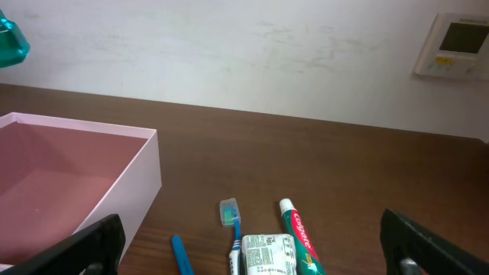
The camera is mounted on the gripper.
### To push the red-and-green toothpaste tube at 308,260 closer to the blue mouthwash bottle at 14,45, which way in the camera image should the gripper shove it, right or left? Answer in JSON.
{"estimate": "left"}

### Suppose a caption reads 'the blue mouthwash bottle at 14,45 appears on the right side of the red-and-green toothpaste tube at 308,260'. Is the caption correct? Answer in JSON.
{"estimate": "no"}

